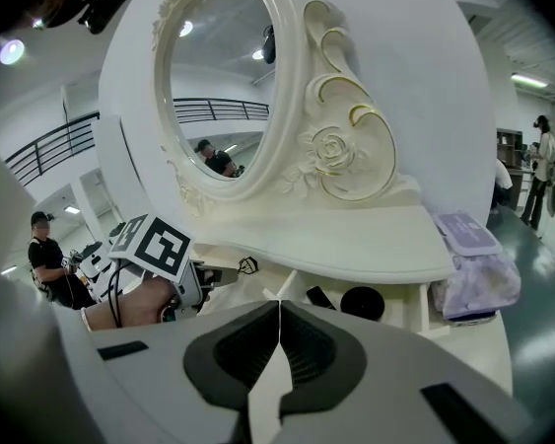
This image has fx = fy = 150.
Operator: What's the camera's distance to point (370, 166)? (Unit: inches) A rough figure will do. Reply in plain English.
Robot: About 7 in from the camera.
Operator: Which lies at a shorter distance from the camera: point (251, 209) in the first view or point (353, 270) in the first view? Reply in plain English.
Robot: Point (353, 270) in the first view is nearer.
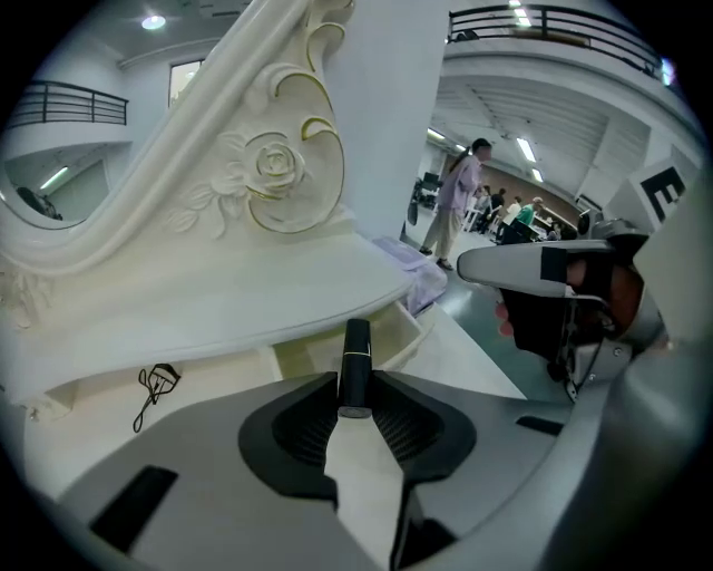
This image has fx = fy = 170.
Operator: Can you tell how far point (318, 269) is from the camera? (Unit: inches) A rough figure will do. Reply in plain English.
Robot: Looks like 7 in.
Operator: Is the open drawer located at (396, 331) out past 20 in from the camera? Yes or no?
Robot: No.
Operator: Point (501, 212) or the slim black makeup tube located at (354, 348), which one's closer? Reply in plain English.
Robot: The slim black makeup tube located at (354, 348) is closest.
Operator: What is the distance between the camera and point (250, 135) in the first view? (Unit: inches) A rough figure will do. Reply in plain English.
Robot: The depth is 175 in.
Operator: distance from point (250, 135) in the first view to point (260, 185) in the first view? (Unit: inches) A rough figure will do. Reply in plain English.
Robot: Close to 197 in.
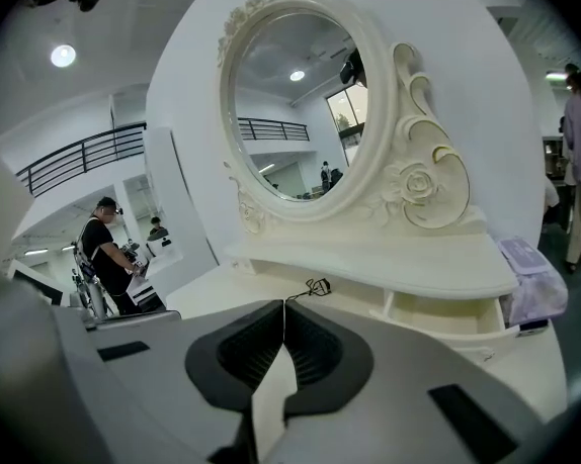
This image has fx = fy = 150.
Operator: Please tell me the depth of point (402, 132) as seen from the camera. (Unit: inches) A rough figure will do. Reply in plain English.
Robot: It's roughly 7 in from the lens.
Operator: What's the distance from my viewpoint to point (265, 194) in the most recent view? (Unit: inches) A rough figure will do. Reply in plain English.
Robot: I'd say 18 in.
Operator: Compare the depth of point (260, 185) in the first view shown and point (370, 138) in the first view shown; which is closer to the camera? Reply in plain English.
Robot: It's point (370, 138) in the first view shown.
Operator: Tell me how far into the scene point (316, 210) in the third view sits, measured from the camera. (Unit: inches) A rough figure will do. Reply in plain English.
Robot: 14 in or so.
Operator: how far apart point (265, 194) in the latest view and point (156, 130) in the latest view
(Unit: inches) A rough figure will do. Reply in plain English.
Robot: Best guess: 54 in.
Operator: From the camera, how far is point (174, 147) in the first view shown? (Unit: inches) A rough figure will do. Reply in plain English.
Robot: Around 17 in.
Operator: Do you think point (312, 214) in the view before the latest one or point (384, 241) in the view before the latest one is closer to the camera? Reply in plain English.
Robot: The closer one is point (312, 214) in the view before the latest one.
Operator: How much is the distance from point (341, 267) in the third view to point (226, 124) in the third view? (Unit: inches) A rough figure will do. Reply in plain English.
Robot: The distance is about 23 in.
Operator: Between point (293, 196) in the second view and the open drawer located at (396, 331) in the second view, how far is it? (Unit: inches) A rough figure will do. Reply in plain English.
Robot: Close to 8 in.
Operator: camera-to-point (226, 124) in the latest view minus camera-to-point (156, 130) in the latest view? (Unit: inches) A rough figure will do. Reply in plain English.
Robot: Something like -17 in.
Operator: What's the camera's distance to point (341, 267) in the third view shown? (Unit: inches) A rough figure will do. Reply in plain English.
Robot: Point (341, 267) in the third view shown sits about 10 in away.
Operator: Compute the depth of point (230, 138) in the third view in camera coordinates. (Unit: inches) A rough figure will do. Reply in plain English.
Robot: Depth: 18 in.
